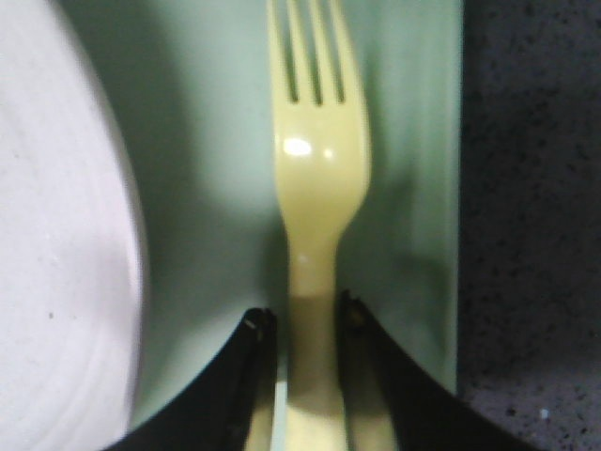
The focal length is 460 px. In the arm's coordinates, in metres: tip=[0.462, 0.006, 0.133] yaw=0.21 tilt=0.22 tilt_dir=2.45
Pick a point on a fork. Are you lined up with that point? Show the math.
Fork: at (314, 160)
Going straight down, the gripper lands at: (309, 341)
Gap right in the picture ≈ 0.002 m
Gap up in the picture ≈ 0.046 m
Picture right, in the arm's axes = (cos(yaw), sin(yaw)) = (cos(0.21), sin(0.21)) = (0.978, 0.208)
Picture up, in the arm's axes = (-sin(yaw), cos(yaw)) = (-0.208, 0.978)
Move = gap right × picture right + gap up × picture up = 0.002 × (0.978, 0.208) + 0.046 × (-0.208, 0.978) = (-0.008, 0.045) m
New position = tip + move = (0.462, 0.006) + (-0.008, 0.045) = (0.454, 0.051) m
Length of the move = √((-0.008)² + 0.045²) = 0.046 m
Lined up (within 0.02 m)? 0.046 ≥ 0.02, so no
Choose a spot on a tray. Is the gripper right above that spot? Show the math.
Tray: at (216, 188)
Going straight down, the gripper lands at: (309, 341)
Gap right in the picture ≈ -0.026 m
Gap up in the picture ≈ 0.037 m
Picture right, in the arm's axes = (cos(yaw), sin(yaw)) = (cos(0.21), sin(0.21)) = (0.978, 0.208)
Picture up, in the arm's axes = (-sin(yaw), cos(yaw)) = (-0.208, 0.978)
Move = gap right × picture right + gap up × picture up = -0.026 × (0.978, 0.208) + 0.037 × (-0.208, 0.978) = (-0.033, 0.031) m
New position = tip + move = (0.462, 0.006) + (-0.033, 0.031) = (0.429, 0.037) m
Length of the move = √((-0.033)² + 0.031²) = 0.045 m
Lined up (within 0.02 m)? 0.045 ≥ 0.02, so no
